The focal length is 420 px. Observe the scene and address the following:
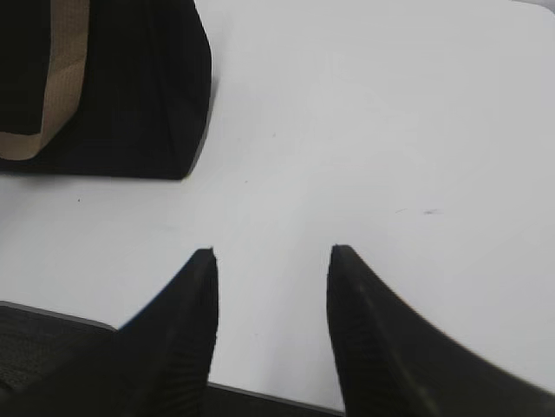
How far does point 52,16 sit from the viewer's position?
30.0 cm

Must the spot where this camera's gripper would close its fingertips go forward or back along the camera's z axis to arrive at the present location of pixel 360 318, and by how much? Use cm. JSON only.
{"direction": "back", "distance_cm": 3.3}

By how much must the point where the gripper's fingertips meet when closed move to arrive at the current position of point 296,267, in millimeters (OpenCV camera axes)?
(15, 38, 241)

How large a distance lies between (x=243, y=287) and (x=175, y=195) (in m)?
0.113

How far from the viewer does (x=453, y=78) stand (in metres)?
0.494

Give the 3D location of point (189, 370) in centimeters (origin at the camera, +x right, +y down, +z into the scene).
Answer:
(-1.7, 3.4, 8.2)

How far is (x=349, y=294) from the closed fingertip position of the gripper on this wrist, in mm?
31

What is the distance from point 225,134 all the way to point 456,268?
25.5cm

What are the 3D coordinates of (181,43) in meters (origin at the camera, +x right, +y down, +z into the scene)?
(-0.081, -0.124, 0.353)

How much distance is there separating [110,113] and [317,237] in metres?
0.203

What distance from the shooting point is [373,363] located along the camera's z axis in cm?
7.9

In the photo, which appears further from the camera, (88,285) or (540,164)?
(540,164)

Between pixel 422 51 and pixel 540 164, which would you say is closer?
pixel 540 164

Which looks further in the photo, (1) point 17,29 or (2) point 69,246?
(2) point 69,246

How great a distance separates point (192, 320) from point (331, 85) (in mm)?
434

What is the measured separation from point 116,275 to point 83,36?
0.617 ft

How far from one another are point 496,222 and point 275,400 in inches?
9.75

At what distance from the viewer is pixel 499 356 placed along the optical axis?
325 millimetres

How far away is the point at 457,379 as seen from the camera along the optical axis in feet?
0.207

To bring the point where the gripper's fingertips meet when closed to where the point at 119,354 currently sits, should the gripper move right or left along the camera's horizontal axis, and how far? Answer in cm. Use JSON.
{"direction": "left", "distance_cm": 2.5}

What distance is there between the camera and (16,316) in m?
0.336

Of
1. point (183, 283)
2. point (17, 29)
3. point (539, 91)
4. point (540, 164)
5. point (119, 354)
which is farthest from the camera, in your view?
point (539, 91)

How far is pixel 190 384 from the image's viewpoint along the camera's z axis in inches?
3.25

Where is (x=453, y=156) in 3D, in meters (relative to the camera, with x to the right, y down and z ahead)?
(0.175, -0.036, 0.431)

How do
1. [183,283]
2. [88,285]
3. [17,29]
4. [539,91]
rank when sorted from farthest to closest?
[539,91]
[88,285]
[17,29]
[183,283]

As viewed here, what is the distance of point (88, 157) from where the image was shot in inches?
14.94

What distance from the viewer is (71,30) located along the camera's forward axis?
308 millimetres
